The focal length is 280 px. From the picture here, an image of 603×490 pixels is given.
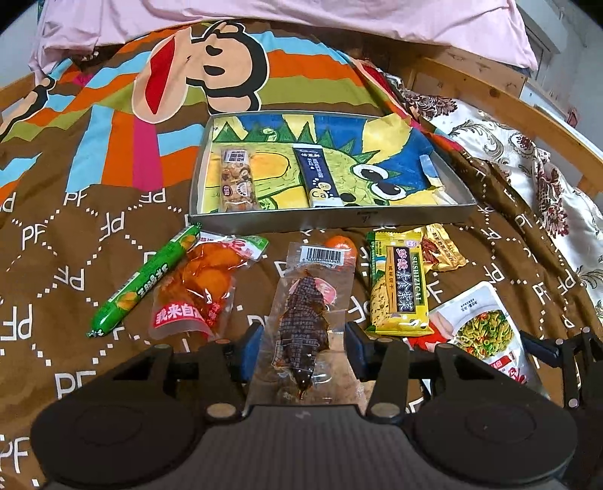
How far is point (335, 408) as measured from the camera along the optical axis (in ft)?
0.199

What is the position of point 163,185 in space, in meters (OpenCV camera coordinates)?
(-0.171, -0.092, 0.301)

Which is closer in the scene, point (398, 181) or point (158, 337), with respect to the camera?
point (158, 337)

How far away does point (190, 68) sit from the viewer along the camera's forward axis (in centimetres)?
41.7

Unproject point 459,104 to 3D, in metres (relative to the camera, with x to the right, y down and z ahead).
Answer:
(0.363, -0.363, 0.499)

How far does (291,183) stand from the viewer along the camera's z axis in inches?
13.97

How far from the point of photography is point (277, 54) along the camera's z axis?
0.501m

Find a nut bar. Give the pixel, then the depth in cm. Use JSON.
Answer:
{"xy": [237, 181], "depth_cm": 30.0}

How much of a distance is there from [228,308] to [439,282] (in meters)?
0.208

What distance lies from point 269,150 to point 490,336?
0.377m

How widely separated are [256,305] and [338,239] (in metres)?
0.101

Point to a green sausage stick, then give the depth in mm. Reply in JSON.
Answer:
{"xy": [143, 282], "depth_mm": 198}

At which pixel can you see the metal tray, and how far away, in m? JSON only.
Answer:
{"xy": [328, 222], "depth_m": 0.294}

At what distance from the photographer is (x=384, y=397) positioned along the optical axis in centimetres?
6.4

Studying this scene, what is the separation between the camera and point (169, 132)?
0.367 meters

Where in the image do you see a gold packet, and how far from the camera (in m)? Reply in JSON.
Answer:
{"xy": [440, 252], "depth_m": 0.288}

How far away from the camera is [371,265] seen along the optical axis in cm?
25.6

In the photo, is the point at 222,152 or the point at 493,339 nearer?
the point at 493,339

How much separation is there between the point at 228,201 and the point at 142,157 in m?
0.171

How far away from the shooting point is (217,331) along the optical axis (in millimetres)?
188

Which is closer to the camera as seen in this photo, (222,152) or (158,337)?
(158,337)

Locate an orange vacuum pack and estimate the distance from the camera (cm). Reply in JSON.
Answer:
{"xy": [203, 286], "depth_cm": 19.4}

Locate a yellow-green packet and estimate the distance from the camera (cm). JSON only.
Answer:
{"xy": [397, 290], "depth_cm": 23.8}
